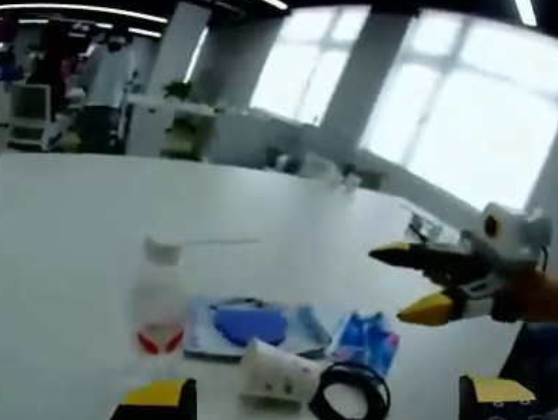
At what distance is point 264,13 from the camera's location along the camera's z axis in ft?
15.478

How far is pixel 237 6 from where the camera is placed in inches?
186.57

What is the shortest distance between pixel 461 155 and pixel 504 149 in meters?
0.401

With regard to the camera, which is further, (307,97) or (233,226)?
(307,97)

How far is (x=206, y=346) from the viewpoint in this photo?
348 millimetres

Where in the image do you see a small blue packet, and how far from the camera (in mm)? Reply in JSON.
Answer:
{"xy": [367, 340], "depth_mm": 414}

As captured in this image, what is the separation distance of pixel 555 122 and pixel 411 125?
1.389 metres

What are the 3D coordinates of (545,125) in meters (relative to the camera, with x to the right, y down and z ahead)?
(2.072, -0.795, 1.656)

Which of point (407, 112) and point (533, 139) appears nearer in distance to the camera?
point (533, 139)

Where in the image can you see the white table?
[46, 272]

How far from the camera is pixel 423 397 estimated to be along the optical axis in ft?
1.162

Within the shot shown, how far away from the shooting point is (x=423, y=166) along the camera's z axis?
2.537 metres

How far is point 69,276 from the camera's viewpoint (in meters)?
0.383

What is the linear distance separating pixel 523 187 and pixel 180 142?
3881mm

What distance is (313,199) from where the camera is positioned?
3.912 ft

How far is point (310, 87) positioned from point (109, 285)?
3.809 meters

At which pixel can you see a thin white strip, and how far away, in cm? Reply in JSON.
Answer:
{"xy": [210, 242], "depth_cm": 62.7}

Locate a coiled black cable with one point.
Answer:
(350,400)

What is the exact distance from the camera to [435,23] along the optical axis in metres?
2.430

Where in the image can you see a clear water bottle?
(157,307)

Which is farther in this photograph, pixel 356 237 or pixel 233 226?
pixel 356 237

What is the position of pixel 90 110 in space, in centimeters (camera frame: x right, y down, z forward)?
(-172.5, -94.9, 226.5)
